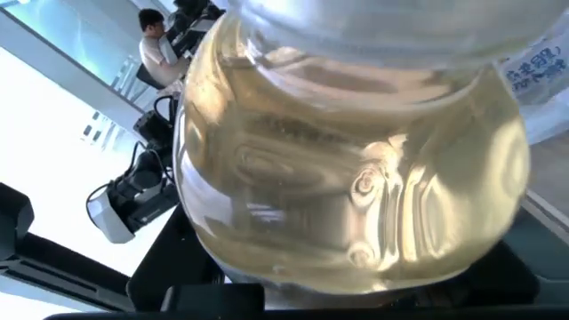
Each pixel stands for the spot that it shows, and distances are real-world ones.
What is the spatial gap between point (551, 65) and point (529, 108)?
0.263ft

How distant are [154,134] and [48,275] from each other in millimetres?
349

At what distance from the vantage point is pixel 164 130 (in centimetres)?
61.3

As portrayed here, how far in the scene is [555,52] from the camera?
1.616ft

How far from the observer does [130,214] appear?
2.312 feet

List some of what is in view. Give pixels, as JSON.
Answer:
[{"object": "bottle", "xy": [356, 159]}]

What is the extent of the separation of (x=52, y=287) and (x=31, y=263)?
0.044 m

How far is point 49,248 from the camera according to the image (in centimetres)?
30.7

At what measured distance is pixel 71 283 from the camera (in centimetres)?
32.2

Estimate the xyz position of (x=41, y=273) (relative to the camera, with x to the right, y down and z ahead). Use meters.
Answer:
(-0.256, 0.121, 0.304)

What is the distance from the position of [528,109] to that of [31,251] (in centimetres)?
73.0

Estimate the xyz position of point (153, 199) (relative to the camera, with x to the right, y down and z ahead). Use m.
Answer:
(-0.311, 0.097, 0.689)

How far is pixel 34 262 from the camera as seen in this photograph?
0.295 m

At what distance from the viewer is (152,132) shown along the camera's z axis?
60.8 cm

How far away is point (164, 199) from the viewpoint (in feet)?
2.226
